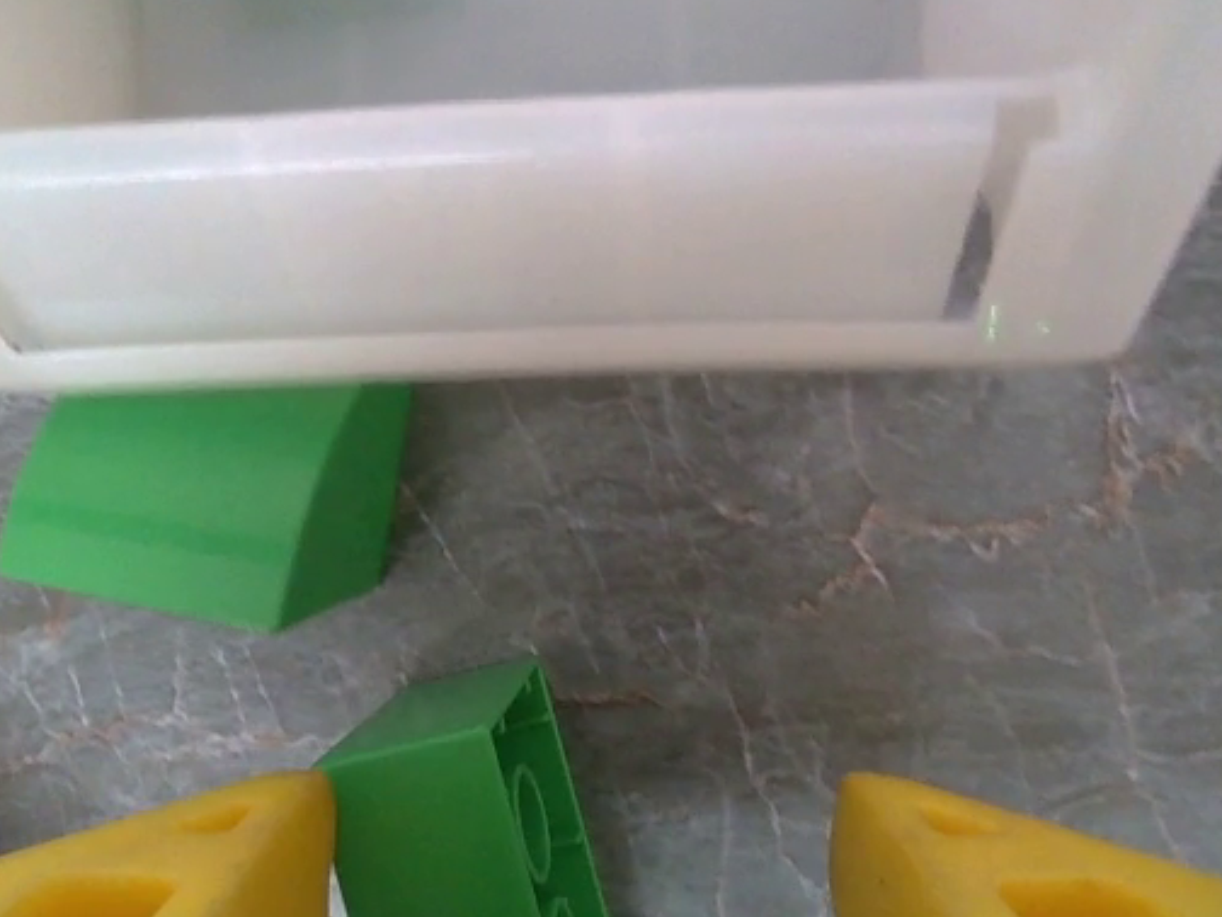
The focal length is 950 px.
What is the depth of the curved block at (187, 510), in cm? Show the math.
Physical size ≈ 4.2 cm
Edges: (7, 516), (394, 505)
Size in pixels = √((394 - 7)² + (516 - 505)²) = 387 px
Distance = focal length · physical size / size in pixels = 950 · 4.2 / 387 = 10.3 cm
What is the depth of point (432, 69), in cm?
12.0
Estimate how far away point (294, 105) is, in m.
0.12
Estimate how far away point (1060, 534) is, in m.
0.12
